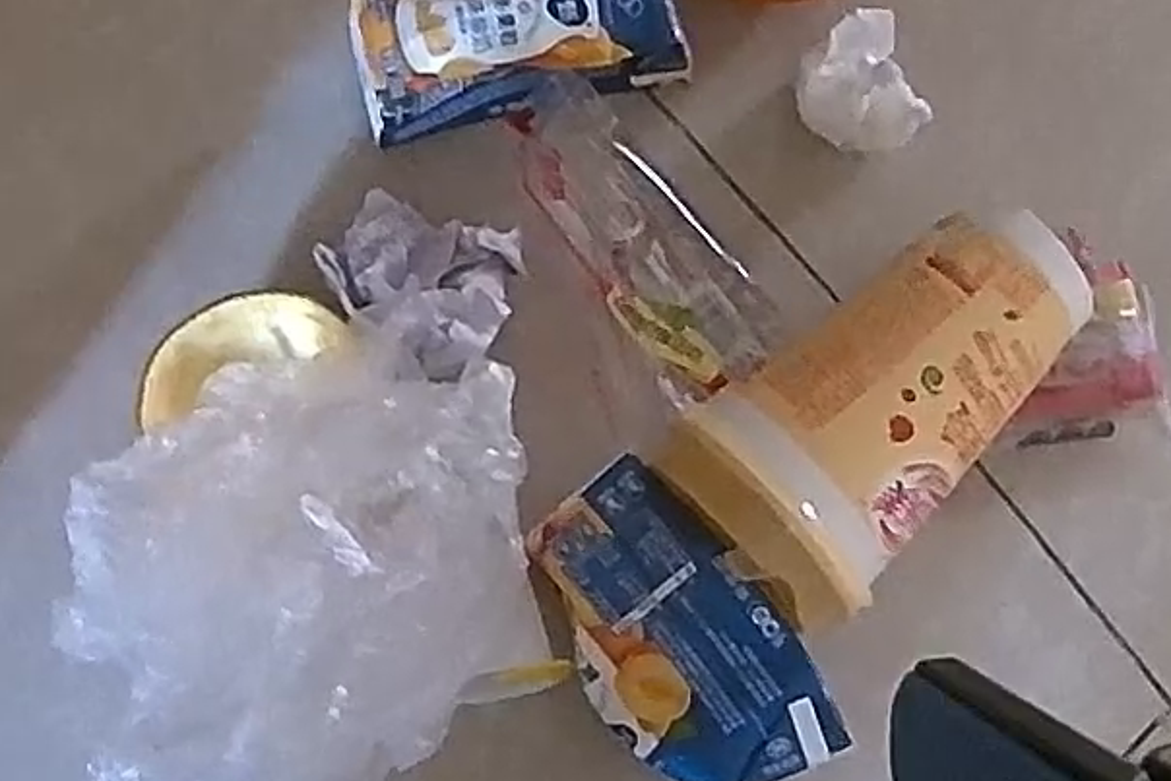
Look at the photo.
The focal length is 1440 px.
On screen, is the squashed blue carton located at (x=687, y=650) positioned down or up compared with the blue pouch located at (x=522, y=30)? down
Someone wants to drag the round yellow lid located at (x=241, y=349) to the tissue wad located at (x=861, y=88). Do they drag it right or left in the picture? right
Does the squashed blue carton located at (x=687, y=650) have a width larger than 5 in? no
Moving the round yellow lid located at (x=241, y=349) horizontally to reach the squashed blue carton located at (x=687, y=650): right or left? right
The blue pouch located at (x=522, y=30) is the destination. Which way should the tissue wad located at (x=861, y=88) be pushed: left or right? left
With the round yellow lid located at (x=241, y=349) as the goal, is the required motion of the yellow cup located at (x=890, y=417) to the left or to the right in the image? left
